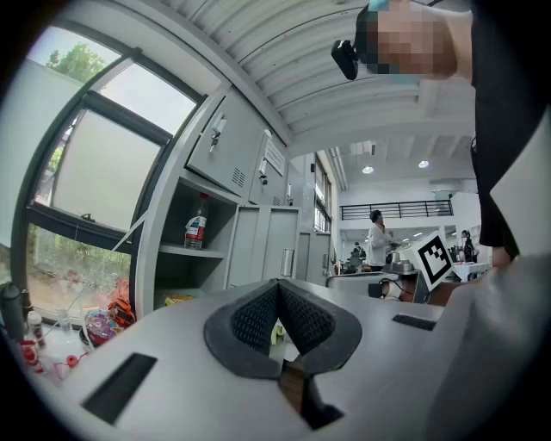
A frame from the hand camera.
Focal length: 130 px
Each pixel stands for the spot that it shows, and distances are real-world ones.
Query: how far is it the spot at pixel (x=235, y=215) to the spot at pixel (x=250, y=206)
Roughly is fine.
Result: ~0.07 meters
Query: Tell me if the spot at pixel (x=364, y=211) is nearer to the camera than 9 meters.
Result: Yes
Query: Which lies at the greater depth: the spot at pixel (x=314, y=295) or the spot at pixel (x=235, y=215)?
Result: It would be the spot at pixel (x=235, y=215).
